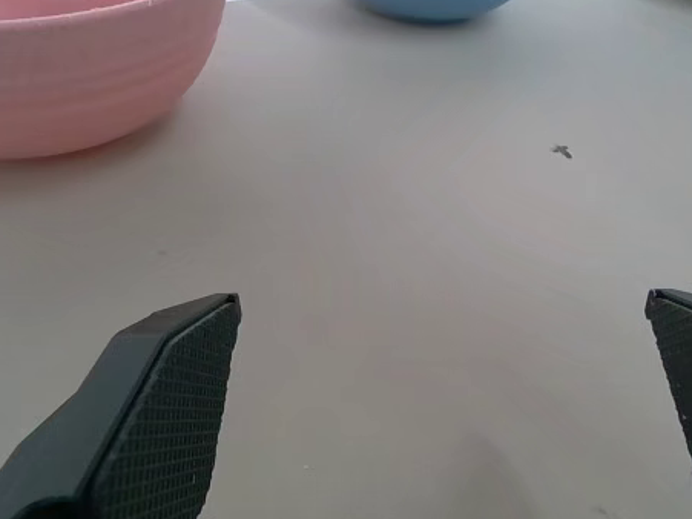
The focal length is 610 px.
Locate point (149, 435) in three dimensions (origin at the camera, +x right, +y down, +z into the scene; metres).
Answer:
(-0.022, 0.020, 0.069)

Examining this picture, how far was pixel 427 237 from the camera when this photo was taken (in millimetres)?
192

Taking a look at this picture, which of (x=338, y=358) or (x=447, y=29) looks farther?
(x=447, y=29)

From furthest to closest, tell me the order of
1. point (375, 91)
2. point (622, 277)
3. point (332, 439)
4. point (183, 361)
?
point (375, 91) > point (622, 277) > point (332, 439) > point (183, 361)

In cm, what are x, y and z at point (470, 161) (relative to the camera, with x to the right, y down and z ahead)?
(4.7, -3.7, 22.6)

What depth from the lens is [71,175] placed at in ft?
0.677

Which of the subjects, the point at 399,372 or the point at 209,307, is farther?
the point at 399,372

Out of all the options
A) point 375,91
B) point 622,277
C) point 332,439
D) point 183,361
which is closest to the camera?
point 183,361

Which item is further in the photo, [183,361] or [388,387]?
[388,387]

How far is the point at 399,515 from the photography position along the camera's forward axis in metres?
0.124

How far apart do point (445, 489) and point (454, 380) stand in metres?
0.029

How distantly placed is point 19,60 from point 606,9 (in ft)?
1.112

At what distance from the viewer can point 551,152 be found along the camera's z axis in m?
0.234

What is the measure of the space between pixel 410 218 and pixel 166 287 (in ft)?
0.258

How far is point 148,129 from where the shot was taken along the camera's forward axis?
0.758 feet

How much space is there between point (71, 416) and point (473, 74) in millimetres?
254

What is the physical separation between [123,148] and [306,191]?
69 millimetres

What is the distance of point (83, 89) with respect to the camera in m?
0.172

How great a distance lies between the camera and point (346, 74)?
27.4 cm

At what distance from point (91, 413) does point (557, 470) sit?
0.336ft

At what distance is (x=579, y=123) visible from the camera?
251 mm

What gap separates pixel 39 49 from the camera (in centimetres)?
15.6

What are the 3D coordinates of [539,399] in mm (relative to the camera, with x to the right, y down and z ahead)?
(47, 34, 144)
